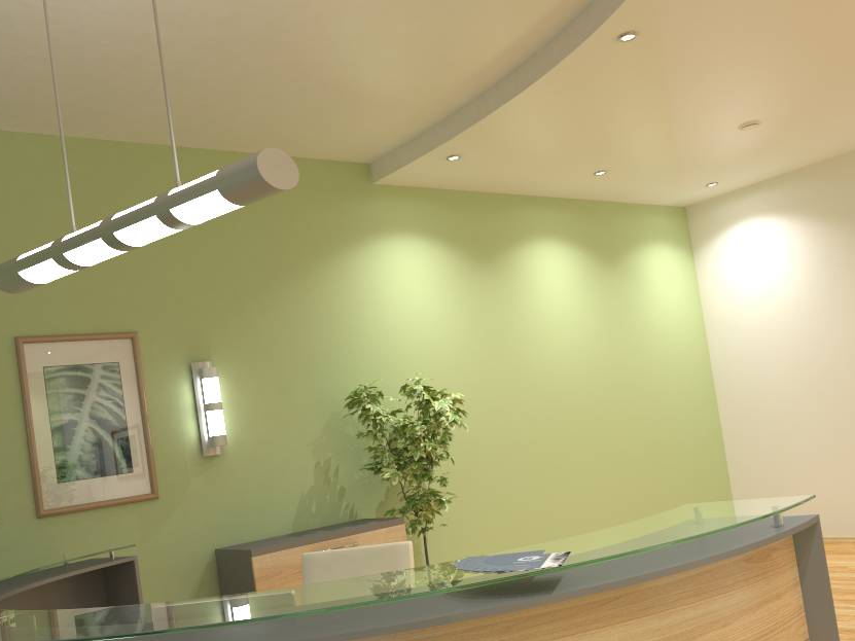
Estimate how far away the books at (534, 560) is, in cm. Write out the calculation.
Endpoints: (506, 554), (570, 551)
True size ≈ 15.3 cm
Apparent size = sqrt((570 - 506)^2 + (554 - 551)^2) = 64 px
Focal length ≈ 910 px
Depth = focal length * true size / apparent size = 910 * 15.3 / 64 = 217.5 cm
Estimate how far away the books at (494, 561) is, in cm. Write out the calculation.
Endpoints: (455, 566), (542, 558)
True size ≈ 21.9 cm
Apparent size = sqrt((542 - 455)^2 + (566 - 558)^2) = 87 px
Depth = focal length * true size / apparent size = 910 * 21.9 / 87 = 229.1 cm
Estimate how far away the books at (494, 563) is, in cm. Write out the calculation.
Endpoints: (455, 567), (541, 559)
True size ≈ 21.3 cm
Apparent size = sqrt((541 - 455)^2 + (567 - 559)^2) = 86 px
Depth = focal length * true size / apparent size = 910 * 21.3 / 86 = 225.4 cm
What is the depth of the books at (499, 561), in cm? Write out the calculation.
Endpoints: (455, 566), (543, 559)
True size ≈ 22.2 cm
Apparent size = sqrt((543 - 455)^2 + (566 - 559)^2) = 88 px
Depth = focal length * true size / apparent size = 910 * 22.2 / 88 = 229.6 cm
